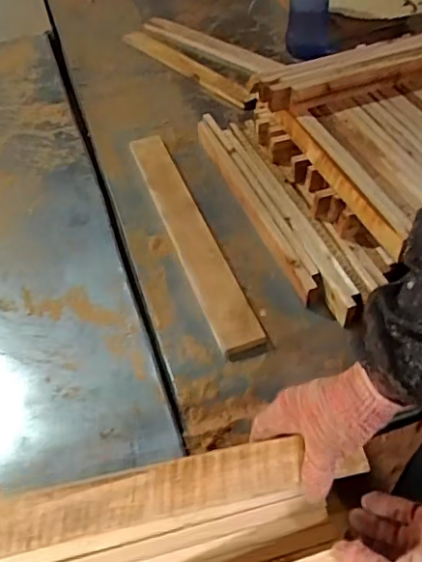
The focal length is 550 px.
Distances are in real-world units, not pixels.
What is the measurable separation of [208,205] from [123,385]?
1.274 feet

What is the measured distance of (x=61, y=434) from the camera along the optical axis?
723 mm

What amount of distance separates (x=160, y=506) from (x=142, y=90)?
1022 millimetres

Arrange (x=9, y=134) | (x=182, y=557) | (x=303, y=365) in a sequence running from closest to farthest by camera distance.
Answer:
(x=182, y=557) → (x=303, y=365) → (x=9, y=134)

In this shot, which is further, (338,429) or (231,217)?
(231,217)

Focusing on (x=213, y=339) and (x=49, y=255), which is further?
(x=49, y=255)

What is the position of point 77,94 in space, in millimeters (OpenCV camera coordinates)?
(-318, -447, 1277)

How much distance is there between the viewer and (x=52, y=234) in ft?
3.174

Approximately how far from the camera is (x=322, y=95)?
3.167 feet

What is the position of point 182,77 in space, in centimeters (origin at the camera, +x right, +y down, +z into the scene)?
(-7.2, -50.4, 132.8)

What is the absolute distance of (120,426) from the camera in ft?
2.373

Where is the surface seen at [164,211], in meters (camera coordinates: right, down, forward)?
(-0.085, -0.127, 0.994)

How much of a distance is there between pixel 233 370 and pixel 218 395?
0.045 metres

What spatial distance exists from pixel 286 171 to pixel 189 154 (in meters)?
0.237

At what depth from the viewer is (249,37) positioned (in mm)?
1450

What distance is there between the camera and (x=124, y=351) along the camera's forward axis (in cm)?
80.2

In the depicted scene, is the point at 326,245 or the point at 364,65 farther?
the point at 364,65

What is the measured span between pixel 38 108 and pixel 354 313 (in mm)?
855

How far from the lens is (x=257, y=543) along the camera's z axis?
0.590 m

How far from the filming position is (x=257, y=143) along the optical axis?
107.4 cm

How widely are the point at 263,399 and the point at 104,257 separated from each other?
1.173 feet

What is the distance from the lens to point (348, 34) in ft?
4.641

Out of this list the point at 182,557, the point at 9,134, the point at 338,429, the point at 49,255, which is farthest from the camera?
the point at 9,134
